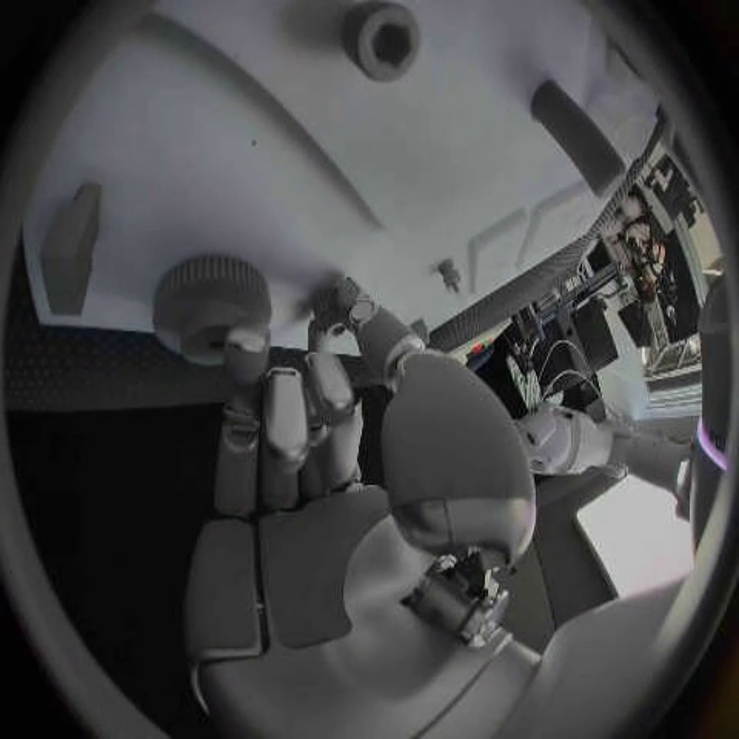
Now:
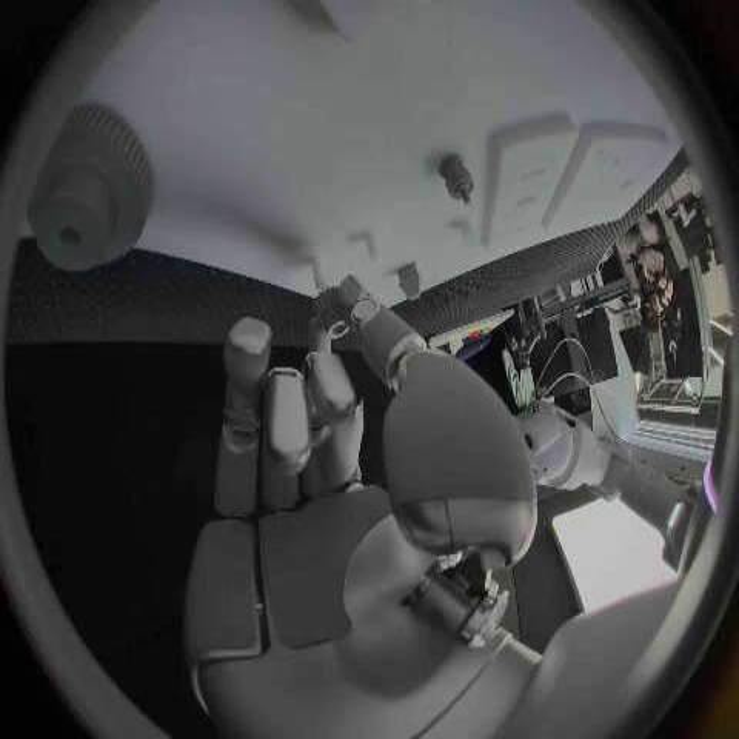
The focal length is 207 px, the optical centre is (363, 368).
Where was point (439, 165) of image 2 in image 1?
[438, 267]
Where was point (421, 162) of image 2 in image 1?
[426, 269]
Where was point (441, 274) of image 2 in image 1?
[441, 319]
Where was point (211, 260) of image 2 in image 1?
[286, 344]
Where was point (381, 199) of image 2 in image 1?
[401, 292]
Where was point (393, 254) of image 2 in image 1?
[407, 317]
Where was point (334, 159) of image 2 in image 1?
[377, 281]
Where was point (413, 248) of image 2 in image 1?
[421, 310]
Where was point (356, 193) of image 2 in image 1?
[387, 293]
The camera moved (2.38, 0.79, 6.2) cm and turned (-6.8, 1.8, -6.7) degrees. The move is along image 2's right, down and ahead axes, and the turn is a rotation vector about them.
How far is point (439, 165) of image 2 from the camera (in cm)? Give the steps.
Same point in image 1: (438, 267)
Lens distortion: too large to triangulate
Depth by eye ~ 8.2 cm
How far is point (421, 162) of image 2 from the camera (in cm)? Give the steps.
Same point in image 1: (426, 269)
Lens distortion: too large to triangulate
Depth by eye ~ 7.9 cm
